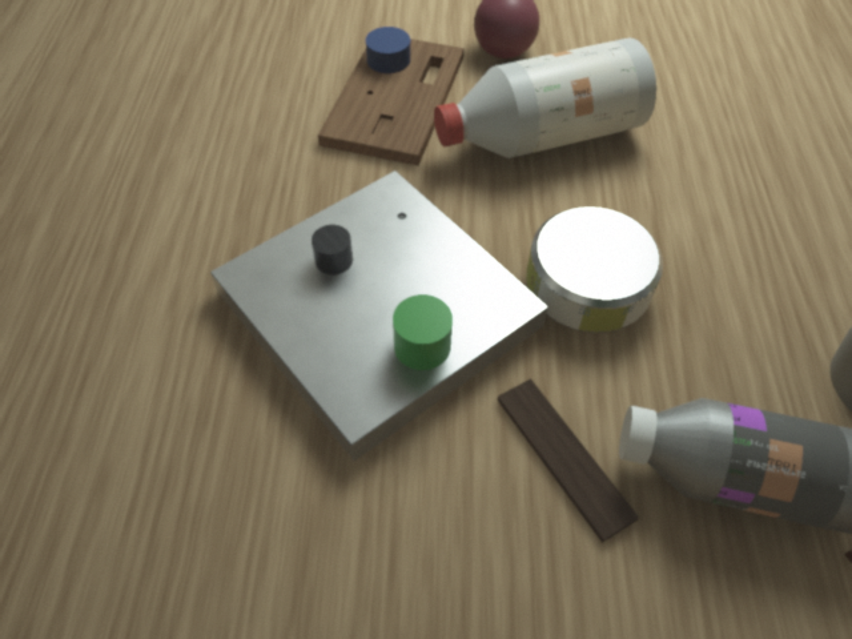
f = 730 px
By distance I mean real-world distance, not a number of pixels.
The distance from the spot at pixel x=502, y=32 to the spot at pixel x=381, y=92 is 113 mm.
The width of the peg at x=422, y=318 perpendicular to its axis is 35 mm.
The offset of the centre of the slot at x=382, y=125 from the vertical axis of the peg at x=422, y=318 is 218 mm.
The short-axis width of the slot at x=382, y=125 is 11 mm.
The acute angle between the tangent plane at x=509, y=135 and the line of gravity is 6 deg.
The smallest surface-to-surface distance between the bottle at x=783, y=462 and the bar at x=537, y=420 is 13 mm.
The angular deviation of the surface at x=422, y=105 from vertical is 90 deg.
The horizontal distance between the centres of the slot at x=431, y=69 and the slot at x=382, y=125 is 81 mm.
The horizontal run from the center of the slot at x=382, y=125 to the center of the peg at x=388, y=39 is 84 mm.
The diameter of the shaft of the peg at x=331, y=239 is 25 mm.
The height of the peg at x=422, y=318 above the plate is 28 mm.
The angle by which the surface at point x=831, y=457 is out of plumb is 81 deg.
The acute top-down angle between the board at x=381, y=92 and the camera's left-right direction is 74 deg.
